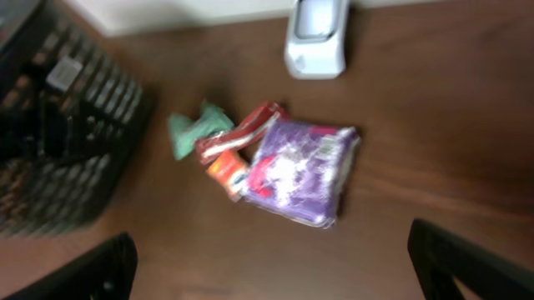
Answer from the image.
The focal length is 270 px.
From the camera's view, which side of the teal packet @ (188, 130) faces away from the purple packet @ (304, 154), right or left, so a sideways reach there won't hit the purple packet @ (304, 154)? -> Left
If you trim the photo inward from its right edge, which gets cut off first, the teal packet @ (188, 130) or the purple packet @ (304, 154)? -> The purple packet
